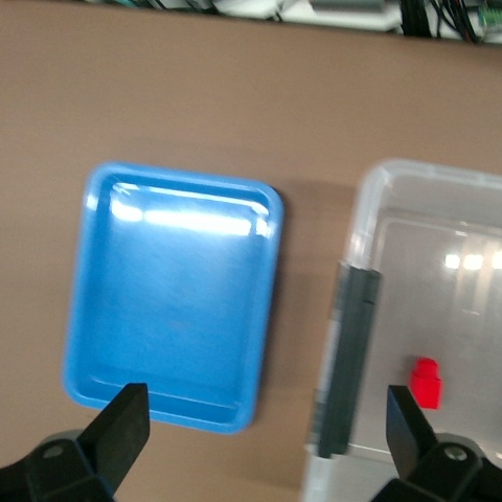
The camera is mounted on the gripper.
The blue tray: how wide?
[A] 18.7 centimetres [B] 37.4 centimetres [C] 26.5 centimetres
C
